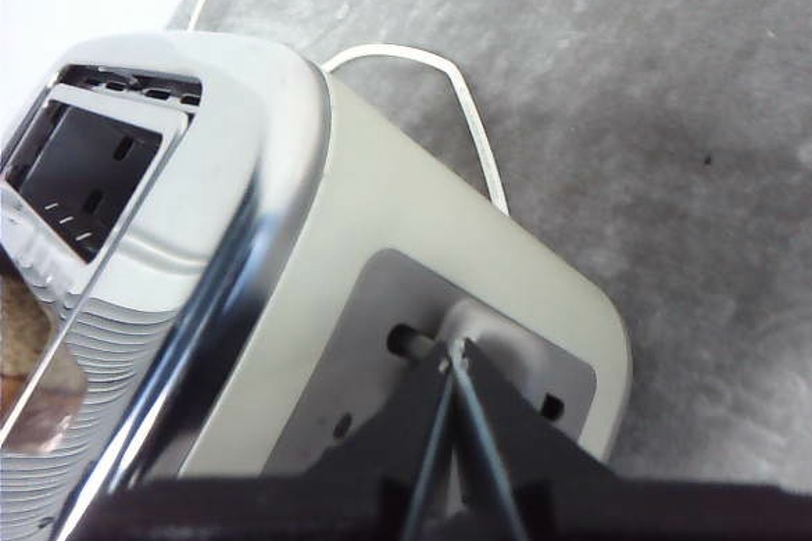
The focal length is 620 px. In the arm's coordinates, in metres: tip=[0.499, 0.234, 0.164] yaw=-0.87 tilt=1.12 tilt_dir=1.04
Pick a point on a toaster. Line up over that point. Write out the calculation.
Toaster: pixel (239, 251)
Spot straight below the gripper: (677, 523)
Offset right in the image ≈ -0.022 m
Offset up in the image ≈ 0.017 m
Image right, in the arm's axes = (cos(yaw), sin(yaw)) = (cos(-0.87), sin(-0.87)) = (0.645, -0.764)
Image up, in the arm's axes = (-sin(yaw), cos(yaw)) = (0.764, 0.645)
Move = offset right · image right + offset up · image up = -0.022 · (0.645, -0.764) + 0.017 · (0.764, 0.645) = (-0.001, 0.028) m
Goal = tip + move = (0.499, 0.234) + (-0.001, 0.028) = (0.498, 0.262) m
Distance to move = √((-0.001)² + 0.028²) = 0.028 m
Lined up to begin with (within 0.02 m)? 0.028 ≥ 0.02, so no
